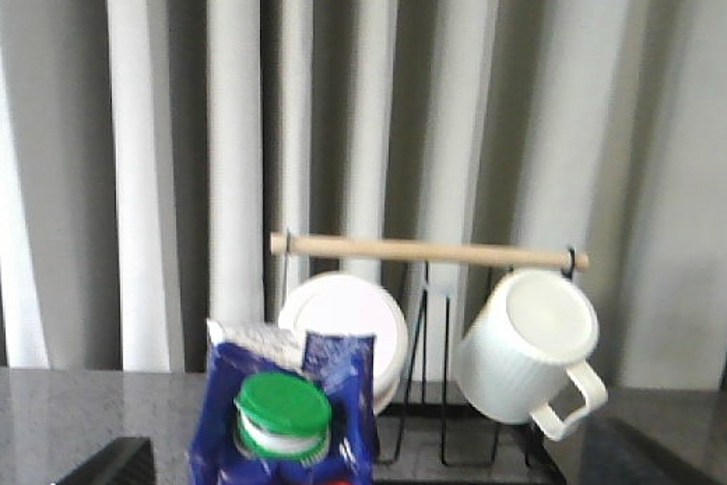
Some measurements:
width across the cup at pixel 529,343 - 10.1 cm
